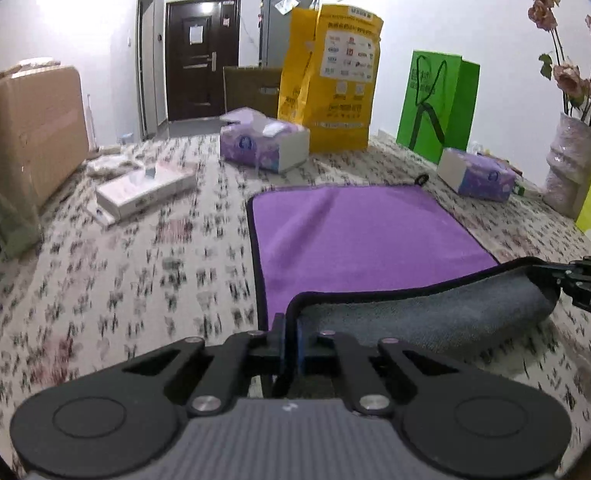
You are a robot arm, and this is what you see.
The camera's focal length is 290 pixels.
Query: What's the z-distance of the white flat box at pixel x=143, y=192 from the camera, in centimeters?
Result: 33.6
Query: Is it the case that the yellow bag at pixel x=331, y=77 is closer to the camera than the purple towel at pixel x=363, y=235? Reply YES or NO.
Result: NO
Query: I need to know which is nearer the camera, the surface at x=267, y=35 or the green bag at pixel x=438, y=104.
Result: green bag at pixel x=438, y=104
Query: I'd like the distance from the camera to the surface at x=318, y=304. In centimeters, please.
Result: 18.4
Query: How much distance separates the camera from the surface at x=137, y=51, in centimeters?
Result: 244.6
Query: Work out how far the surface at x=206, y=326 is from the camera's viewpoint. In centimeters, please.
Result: 20.5
